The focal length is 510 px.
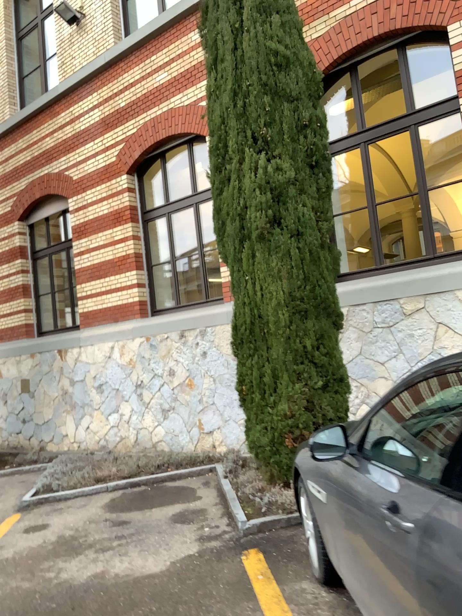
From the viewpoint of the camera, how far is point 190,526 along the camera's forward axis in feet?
14.1

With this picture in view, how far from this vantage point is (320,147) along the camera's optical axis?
15.4ft

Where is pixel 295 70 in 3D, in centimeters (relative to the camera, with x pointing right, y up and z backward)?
(60, 210, -466)

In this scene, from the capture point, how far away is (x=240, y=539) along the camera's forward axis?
12.8 ft

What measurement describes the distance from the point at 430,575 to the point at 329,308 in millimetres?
3101

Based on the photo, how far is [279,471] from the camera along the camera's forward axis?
14.7ft

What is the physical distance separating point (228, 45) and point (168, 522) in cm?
434

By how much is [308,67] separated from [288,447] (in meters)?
3.42

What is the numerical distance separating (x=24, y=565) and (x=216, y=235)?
3.13 metres

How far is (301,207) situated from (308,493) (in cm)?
249

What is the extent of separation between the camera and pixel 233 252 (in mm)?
4668

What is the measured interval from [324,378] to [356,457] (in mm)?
2186

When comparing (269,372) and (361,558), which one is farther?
(269,372)

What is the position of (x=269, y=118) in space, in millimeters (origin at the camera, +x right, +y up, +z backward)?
(352, 1632, -4578)

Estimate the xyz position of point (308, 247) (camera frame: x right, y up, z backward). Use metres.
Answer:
(0.67, 0.46, -4.43)

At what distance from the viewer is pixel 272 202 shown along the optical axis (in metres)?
4.48

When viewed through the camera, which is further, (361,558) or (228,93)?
(228,93)

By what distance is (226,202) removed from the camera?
470 centimetres

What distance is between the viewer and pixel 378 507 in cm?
180

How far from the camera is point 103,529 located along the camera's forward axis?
15.1 ft
